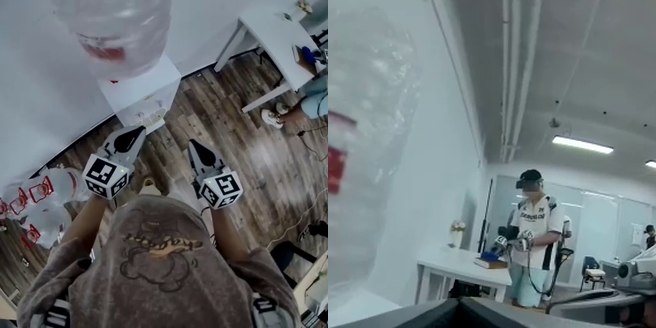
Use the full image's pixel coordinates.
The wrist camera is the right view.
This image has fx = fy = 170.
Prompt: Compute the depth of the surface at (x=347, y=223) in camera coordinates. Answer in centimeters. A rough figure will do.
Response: Roughly 17 centimeters from the viewpoint.

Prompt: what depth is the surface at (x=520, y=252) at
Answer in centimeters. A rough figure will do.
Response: Its depth is about 131 centimeters.

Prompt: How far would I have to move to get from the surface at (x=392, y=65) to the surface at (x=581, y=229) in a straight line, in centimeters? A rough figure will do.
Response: Around 478 centimeters, point to point.

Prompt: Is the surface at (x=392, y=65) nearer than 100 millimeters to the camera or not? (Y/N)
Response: N

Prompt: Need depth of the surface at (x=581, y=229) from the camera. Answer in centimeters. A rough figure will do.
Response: 400 centimeters.

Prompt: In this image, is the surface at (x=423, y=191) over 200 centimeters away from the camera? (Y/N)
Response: N

